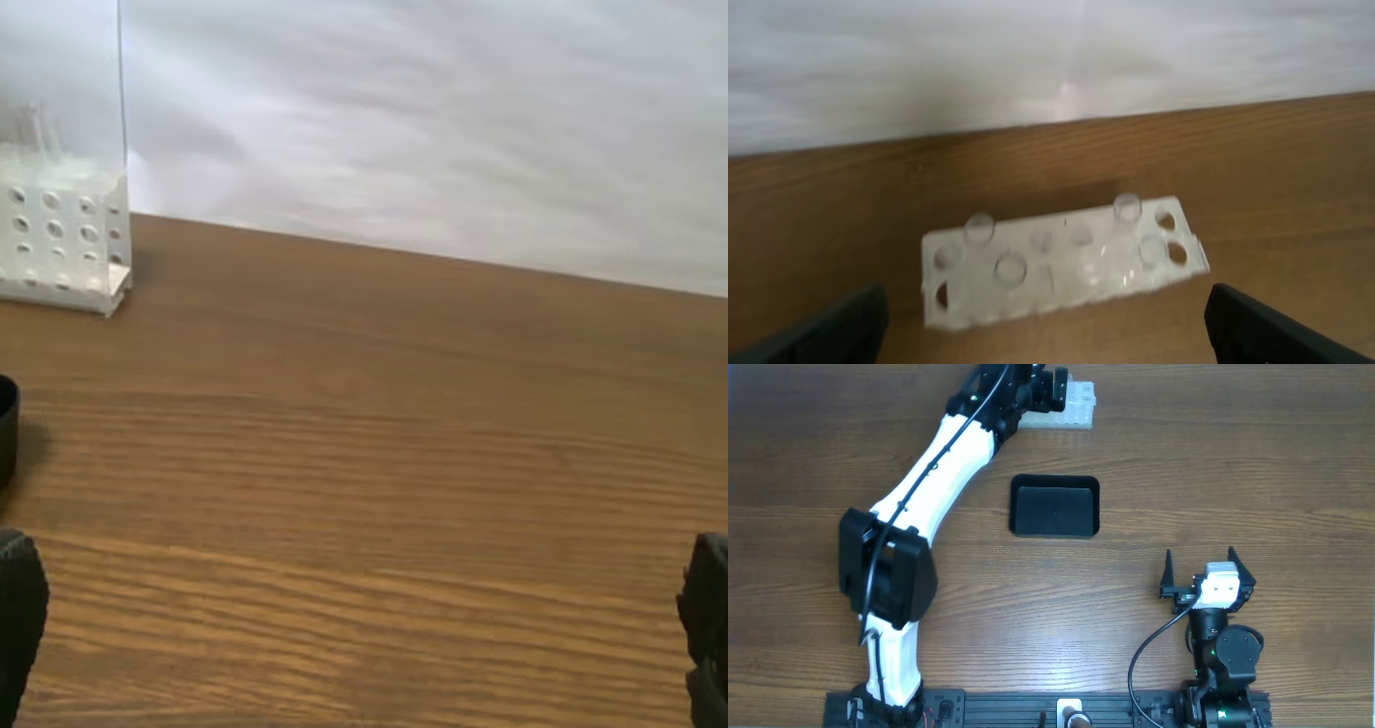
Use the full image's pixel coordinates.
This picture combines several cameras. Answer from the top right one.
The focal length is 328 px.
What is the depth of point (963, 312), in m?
0.195
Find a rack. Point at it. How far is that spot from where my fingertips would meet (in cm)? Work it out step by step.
Where the fingertips would meet: pixel (1045, 304), depth ≈ 9.7 cm
Rack: pixel (1070, 283), depth ≈ 20.8 cm
Forward = object depth - fingertip depth = 20.8 - 9.7 = 11.1 cm
Right of the fingertips ≈ 1.6 cm
Down from the fingertips ≈ 2.8 cm
Straight-line distance = √(forward² + right² + down²) = √(11.1² + 1.6² + 2.8²) = 11.6 cm
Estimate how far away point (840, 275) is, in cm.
27.8
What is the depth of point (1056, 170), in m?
0.344
